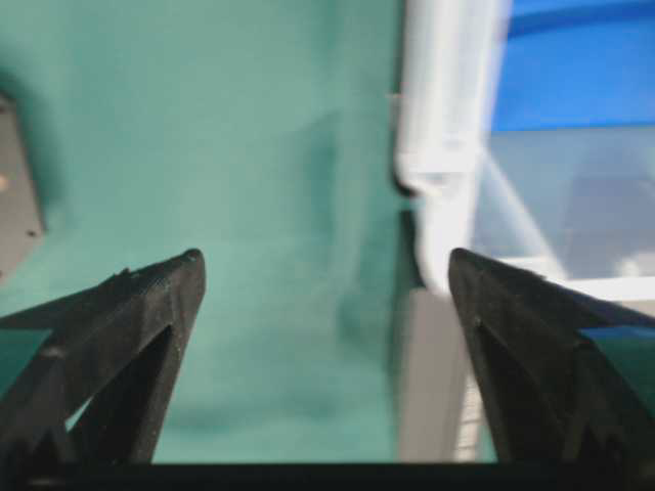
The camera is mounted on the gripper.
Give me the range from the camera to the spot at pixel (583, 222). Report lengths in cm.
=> Approximately 29.9 cm.
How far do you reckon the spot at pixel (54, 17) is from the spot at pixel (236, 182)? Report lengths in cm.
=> Straight line: 13.6 cm.
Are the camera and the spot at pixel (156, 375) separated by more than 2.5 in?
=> yes
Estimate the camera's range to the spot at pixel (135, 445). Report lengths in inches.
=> Maybe 5.1 in.
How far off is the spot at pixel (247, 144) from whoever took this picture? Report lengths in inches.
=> 15.5 in, roughly.
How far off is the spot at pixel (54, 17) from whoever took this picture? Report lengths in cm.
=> About 35.1 cm from the camera.
